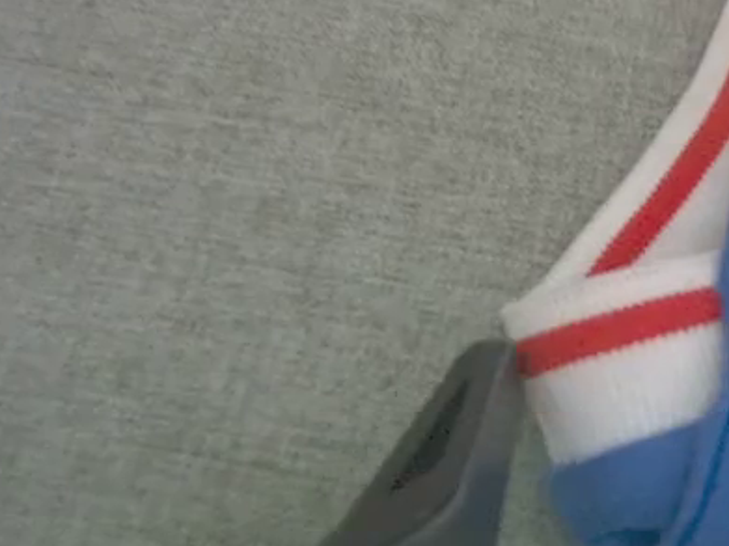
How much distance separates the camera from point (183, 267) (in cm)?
12.8

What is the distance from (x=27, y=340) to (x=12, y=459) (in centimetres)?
1.5

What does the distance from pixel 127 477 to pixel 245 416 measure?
0.047 feet

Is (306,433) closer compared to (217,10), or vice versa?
(306,433)

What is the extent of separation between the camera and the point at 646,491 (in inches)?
3.87

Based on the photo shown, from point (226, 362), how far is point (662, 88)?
0.068 metres

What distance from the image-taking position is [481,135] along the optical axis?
0.422 ft

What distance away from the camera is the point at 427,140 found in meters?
0.130

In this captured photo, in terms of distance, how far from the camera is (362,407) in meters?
0.117

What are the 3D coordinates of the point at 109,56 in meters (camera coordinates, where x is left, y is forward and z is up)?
(0.033, 0.144, 0.030)

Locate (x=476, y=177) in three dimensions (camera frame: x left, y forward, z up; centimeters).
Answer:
(-1.5, 12.6, 1.3)

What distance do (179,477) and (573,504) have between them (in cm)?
4.6

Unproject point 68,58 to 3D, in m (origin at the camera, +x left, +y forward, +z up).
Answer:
(0.039, 0.144, 0.029)

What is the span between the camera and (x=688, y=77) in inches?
4.92

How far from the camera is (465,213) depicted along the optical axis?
0.124 meters

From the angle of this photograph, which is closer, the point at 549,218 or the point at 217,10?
the point at 549,218

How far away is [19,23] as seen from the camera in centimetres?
14.8

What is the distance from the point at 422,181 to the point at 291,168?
0.017 meters

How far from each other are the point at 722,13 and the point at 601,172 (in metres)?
0.032

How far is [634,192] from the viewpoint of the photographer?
11.8 cm
